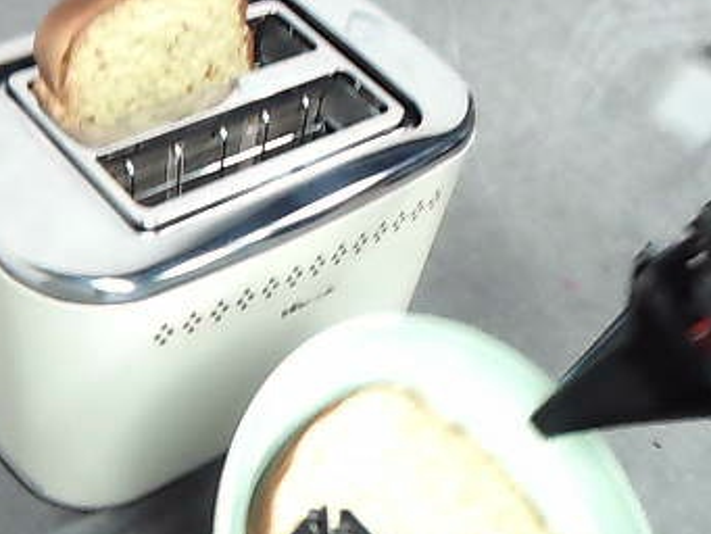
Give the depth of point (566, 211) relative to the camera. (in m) 0.723 m
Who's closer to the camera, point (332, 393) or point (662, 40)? point (332, 393)
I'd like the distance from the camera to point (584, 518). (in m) 0.398 m
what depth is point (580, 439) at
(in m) 0.401 m
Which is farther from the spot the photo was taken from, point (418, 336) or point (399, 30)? point (399, 30)
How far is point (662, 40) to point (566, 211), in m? 0.297 m
